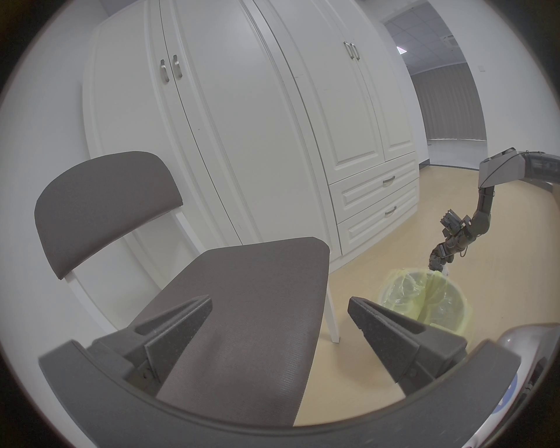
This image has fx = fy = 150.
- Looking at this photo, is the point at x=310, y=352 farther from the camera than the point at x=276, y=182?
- no
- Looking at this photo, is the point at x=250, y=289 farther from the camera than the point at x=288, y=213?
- no
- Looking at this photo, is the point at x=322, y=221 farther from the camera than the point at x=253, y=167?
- yes
